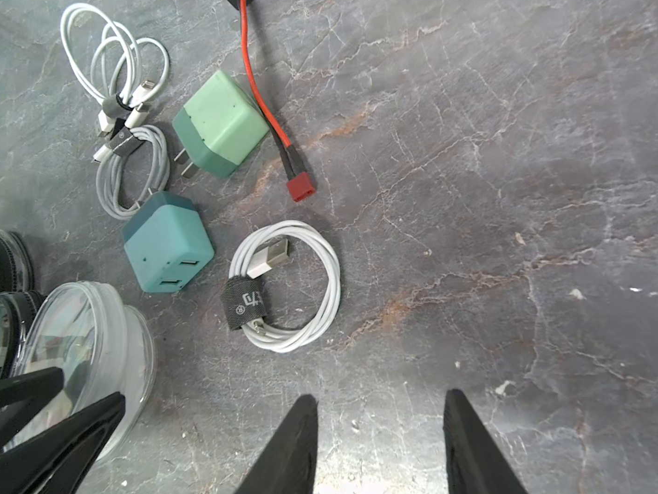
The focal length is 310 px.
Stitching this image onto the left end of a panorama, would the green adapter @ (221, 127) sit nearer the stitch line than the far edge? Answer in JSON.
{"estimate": "no"}
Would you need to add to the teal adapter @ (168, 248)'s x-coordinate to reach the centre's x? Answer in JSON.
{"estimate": "yes"}
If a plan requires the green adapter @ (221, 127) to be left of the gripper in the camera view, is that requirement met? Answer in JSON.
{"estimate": "yes"}
